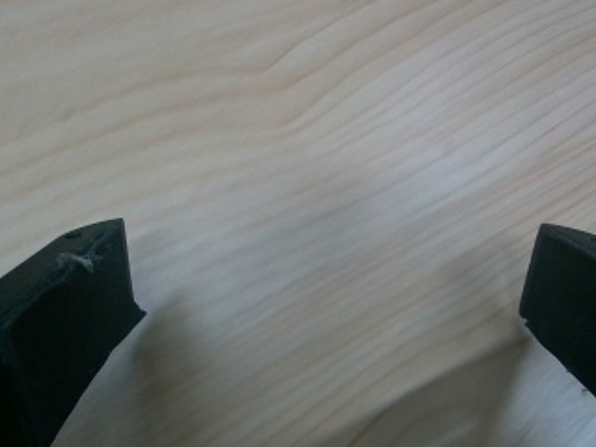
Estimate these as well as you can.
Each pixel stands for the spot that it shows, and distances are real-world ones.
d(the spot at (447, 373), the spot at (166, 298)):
72 mm
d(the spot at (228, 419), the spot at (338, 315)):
36 mm
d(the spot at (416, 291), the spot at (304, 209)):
38 mm
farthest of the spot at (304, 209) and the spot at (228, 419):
The spot at (304, 209)
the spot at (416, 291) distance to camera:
104 mm
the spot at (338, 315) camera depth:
102 mm
